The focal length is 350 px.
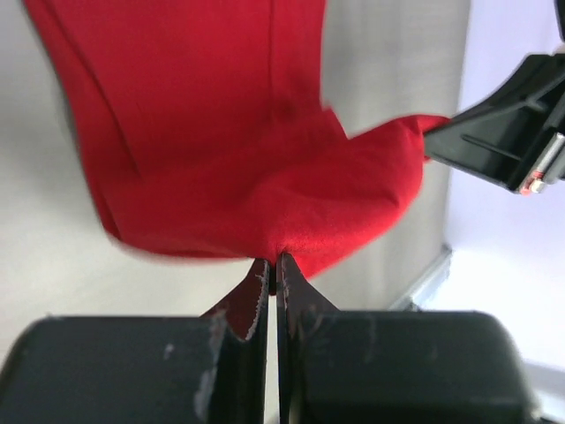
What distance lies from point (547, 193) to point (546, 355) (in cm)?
39.2

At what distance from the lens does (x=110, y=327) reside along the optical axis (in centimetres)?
3.3

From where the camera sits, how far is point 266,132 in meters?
0.322

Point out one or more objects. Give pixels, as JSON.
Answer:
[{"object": "red cloth", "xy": [265, 177]}]

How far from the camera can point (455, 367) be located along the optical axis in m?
0.031

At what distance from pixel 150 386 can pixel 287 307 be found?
0.189ft

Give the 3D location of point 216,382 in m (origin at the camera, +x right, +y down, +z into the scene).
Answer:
(-0.007, 0.017, 0.034)

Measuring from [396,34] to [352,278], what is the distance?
0.338 metres

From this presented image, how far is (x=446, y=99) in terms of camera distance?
1.946ft

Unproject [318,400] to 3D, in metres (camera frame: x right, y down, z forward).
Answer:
(0.003, 0.016, 0.030)

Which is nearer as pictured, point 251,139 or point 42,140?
point 42,140

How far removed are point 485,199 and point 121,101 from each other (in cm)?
74.0

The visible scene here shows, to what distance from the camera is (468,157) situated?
0.274 meters

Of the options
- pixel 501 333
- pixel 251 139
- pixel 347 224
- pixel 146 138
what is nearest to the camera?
pixel 501 333

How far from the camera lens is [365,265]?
1.746 feet

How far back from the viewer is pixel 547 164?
0.256 meters

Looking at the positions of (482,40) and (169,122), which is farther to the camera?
(482,40)

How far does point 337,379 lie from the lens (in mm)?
30
